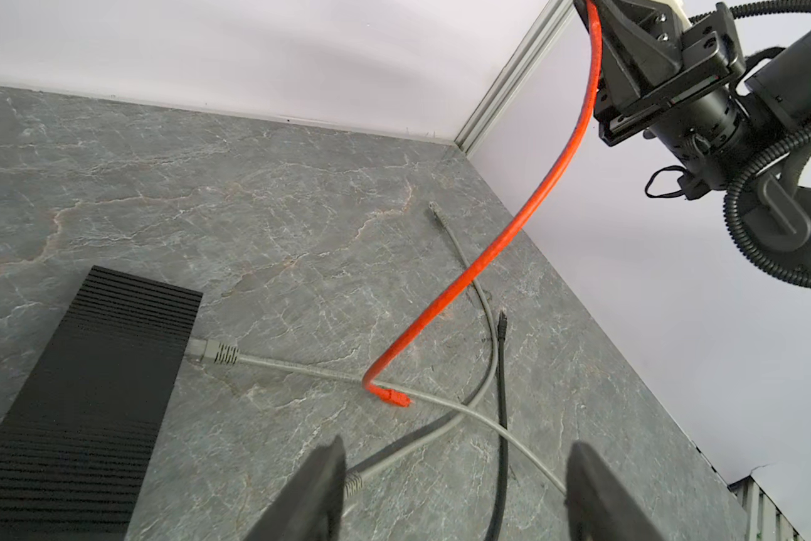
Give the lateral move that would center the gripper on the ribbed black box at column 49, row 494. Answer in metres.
About 0.183 metres left.
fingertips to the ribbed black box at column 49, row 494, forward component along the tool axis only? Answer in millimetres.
Close to 65 millimetres.
